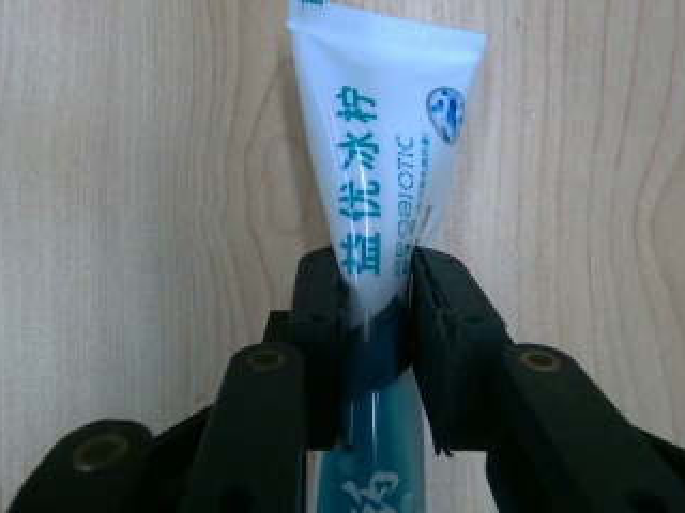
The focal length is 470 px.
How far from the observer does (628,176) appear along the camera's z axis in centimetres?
12.0

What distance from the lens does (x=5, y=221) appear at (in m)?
0.117

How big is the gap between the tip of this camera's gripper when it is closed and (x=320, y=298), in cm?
3.4

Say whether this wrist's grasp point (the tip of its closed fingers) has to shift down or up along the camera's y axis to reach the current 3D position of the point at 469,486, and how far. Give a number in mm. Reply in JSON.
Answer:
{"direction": "down", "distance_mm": 53}

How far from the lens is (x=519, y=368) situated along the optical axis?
67 mm

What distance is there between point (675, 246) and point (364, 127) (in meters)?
0.092

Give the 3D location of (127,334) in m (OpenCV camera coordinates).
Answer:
(-0.055, 0.020, 0.118)

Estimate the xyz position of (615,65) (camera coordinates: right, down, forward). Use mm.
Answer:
(70, -49, 120)

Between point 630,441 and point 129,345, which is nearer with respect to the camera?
point 630,441

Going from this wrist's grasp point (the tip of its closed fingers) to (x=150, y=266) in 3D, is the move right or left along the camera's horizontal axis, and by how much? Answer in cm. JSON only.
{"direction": "left", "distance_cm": 5.7}

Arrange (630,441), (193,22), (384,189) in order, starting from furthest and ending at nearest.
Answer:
(193,22), (384,189), (630,441)

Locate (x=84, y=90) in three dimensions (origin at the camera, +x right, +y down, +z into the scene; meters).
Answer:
(-0.065, -0.042, 0.117)

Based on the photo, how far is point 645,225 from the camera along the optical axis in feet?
0.394

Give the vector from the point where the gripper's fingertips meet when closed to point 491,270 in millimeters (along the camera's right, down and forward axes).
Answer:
(31, -3, 7)

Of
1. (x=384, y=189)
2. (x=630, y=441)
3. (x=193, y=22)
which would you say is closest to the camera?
(x=630, y=441)

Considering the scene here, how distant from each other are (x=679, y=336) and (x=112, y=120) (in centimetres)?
15.6

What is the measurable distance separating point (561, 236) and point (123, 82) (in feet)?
0.390

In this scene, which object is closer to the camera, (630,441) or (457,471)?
(630,441)

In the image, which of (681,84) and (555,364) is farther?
(681,84)

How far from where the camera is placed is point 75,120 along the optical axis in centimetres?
11.7

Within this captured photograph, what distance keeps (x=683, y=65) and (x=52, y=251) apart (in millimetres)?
169

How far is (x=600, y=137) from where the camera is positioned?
0.120m

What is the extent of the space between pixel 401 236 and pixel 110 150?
79 mm

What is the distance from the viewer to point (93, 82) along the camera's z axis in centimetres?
11.7

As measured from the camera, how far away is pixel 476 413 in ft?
0.244

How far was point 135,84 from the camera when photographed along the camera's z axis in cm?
11.7
